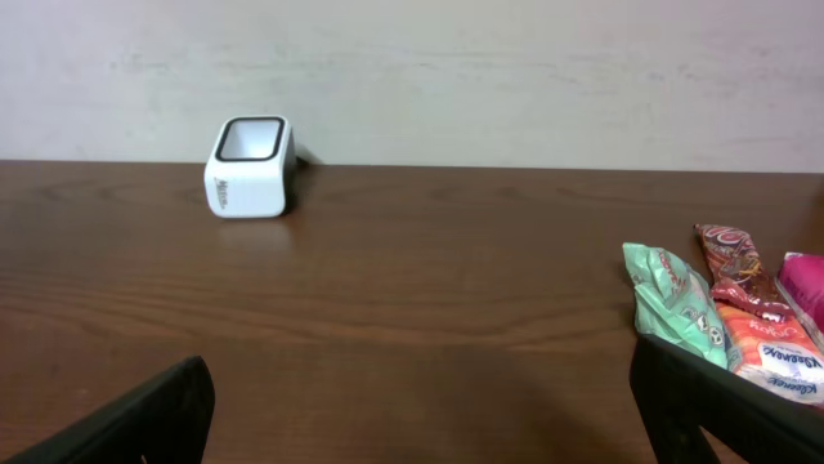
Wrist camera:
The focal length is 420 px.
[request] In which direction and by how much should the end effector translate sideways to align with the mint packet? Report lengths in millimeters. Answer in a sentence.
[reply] The arm's lateral step to align the jaws with the mint packet is 187 millimeters to the right.
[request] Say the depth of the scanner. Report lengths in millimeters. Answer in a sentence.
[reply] The z-distance from the camera to the scanner is 453 millimeters.
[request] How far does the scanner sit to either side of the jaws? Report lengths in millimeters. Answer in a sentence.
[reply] The sideways correction needed to align the end effector with the scanner is 176 millimeters to the left.
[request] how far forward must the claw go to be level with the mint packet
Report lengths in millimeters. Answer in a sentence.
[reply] The along-axis distance from the fingertips to the mint packet works out to 171 millimeters.
